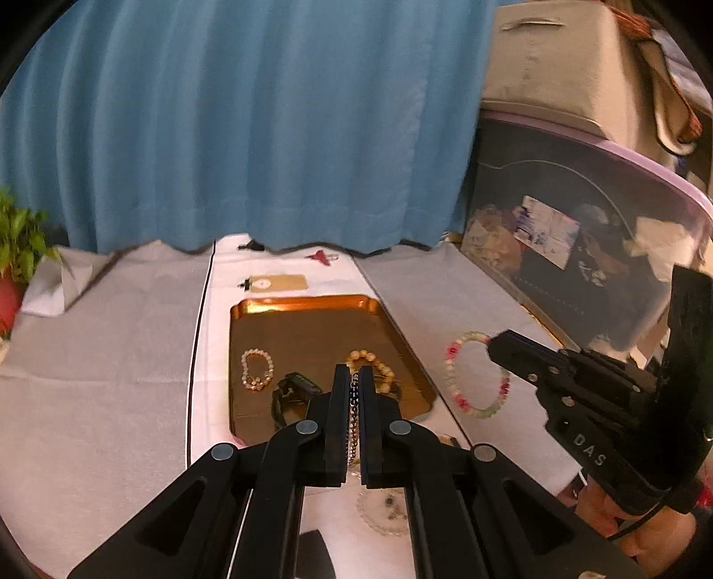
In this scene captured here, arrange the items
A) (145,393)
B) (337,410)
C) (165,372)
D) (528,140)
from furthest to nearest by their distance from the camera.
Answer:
(528,140) > (165,372) > (145,393) > (337,410)

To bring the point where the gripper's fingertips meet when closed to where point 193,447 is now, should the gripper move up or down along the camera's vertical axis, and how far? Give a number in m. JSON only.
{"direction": "down", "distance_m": 0.123}

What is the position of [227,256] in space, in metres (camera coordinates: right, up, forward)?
(-0.282, 0.102, 0.559)

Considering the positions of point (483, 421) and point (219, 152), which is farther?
point (219, 152)

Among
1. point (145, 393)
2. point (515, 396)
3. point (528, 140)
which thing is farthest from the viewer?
point (528, 140)

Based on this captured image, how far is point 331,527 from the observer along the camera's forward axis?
0.633 feet

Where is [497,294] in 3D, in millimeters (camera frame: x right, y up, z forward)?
(333, 18, 581)

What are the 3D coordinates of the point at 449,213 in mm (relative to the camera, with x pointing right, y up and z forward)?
(243, 228, 645)

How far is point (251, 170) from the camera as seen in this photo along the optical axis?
50.2 cm

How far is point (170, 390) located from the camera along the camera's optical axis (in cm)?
27.8

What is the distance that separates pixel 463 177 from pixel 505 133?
169 millimetres

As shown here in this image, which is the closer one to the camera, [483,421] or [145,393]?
[145,393]

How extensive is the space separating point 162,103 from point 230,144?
0.192 meters

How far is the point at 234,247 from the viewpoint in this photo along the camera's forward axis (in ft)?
1.961

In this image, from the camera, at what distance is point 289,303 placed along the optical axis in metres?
0.452

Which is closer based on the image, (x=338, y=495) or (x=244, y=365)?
(x=338, y=495)

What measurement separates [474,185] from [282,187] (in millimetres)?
522

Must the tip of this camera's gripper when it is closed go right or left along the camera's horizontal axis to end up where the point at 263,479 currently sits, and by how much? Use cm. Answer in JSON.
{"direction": "left", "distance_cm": 2.2}

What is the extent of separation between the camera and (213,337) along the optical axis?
36.7 centimetres

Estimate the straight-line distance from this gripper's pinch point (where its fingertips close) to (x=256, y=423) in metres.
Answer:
0.208

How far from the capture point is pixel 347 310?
1.550 ft

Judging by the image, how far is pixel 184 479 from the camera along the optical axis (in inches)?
1.98

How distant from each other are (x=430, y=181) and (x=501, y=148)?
8.43 inches

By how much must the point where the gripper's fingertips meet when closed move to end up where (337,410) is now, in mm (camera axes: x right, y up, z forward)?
(-6, -2, -42)

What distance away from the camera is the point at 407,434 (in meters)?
0.075

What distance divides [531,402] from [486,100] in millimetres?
637

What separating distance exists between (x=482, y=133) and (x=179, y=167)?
28.98 inches
